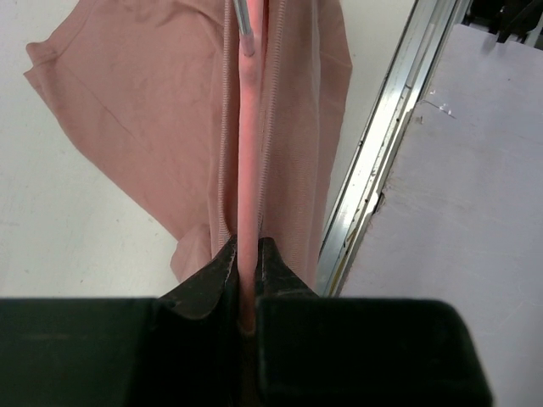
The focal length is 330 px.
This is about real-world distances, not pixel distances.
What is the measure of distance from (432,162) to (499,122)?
0.269ft

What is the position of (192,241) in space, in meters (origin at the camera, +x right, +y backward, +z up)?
(-0.088, -0.404, -0.042)

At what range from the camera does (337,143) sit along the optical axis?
1.235 feet

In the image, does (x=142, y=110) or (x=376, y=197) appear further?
(x=142, y=110)

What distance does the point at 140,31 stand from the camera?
0.413 meters

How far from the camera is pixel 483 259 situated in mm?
365

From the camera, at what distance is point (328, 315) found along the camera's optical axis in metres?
0.033

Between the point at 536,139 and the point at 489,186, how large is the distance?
70mm

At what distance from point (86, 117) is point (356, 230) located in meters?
0.366

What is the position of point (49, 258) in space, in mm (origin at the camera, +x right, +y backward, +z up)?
(-285, -436, -68)

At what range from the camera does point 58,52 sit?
1.402 ft

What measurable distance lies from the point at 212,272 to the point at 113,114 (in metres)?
0.390

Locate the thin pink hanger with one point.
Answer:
[251, 143]

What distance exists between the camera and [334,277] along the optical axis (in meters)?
0.388

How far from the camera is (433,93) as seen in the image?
0.368 m

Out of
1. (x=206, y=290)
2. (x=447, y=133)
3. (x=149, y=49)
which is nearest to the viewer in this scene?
(x=206, y=290)

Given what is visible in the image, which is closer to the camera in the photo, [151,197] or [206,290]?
[206,290]

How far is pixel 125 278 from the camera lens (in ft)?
1.384
